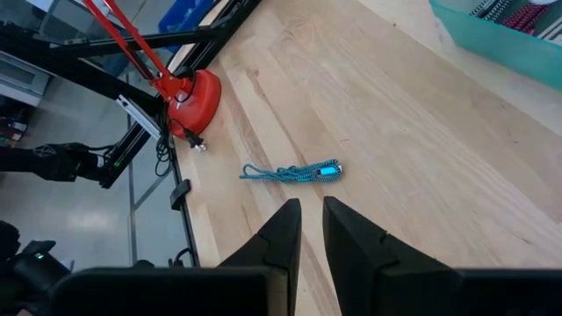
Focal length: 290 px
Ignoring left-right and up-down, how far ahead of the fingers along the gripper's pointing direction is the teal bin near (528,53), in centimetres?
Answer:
Around 13.9 centimetres to go.
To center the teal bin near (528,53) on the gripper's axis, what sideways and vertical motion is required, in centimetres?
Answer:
Move 18.1 centimetres right and 5.6 centimetres up.
